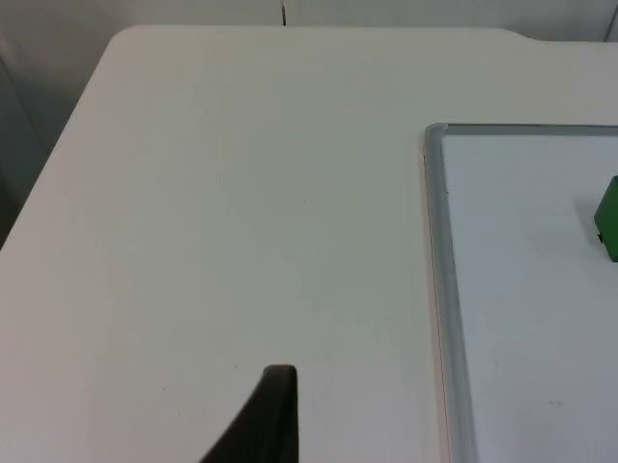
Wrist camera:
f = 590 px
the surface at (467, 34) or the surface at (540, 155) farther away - the surface at (467, 34)
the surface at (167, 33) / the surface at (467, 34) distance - 36.3 centimetres
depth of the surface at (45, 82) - 81.5 centimetres
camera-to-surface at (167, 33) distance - 73.1 centimetres
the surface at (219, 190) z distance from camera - 54.2 centimetres
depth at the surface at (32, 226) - 51.7 centimetres
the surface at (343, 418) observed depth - 39.3 centimetres
